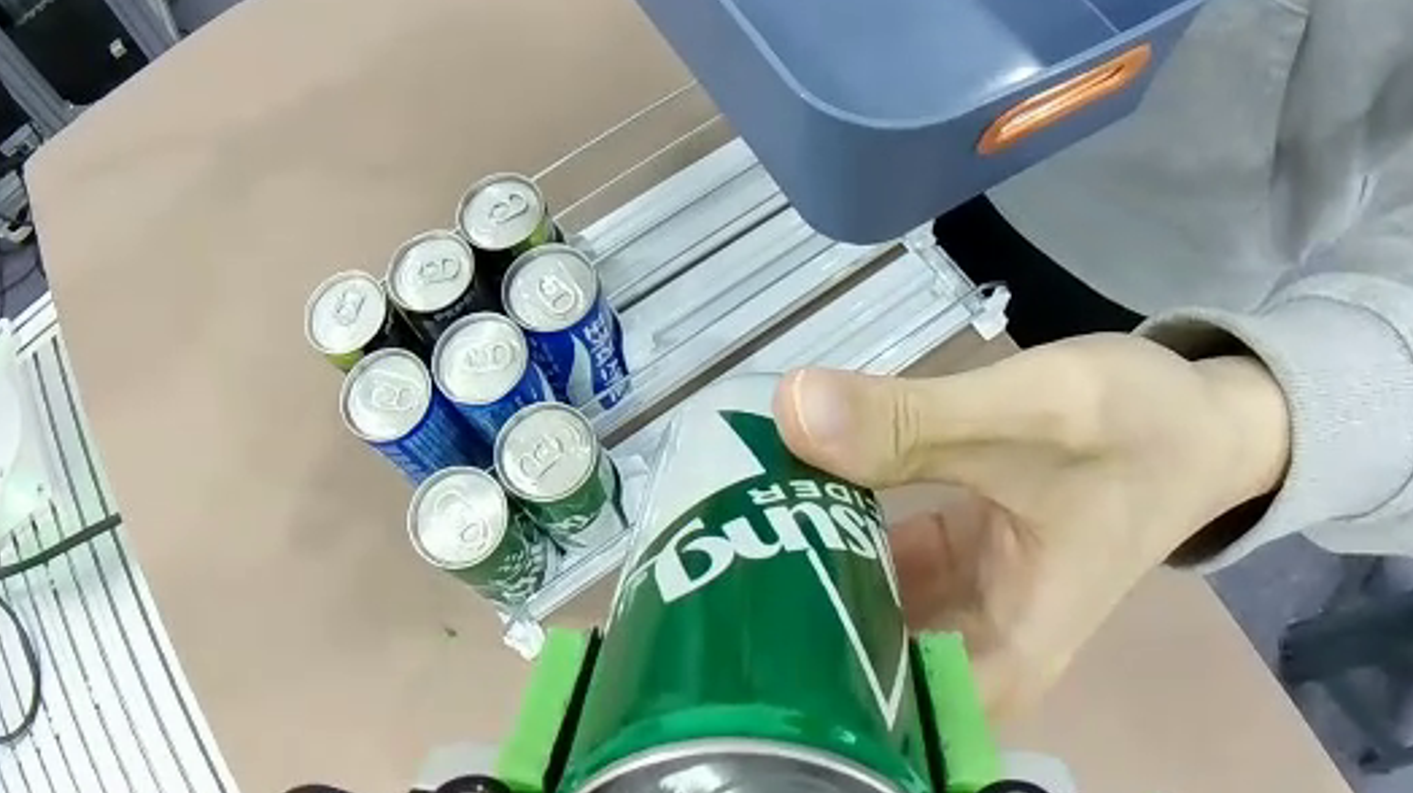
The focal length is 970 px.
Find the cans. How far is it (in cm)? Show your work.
Location: (481, 395)
Endpoints: (450, 401), (527, 346)
Size in the image = sqrt((527 - 450)^2 + (401 - 346)^2) = 95 px
Real size ≈ 4.9 cm
Depth = focal length * real size / size in the image = 970 * 4.9 / 95 = 50.0 cm
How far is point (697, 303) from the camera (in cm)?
64.6
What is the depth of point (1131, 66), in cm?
32.3
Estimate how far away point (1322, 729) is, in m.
1.364
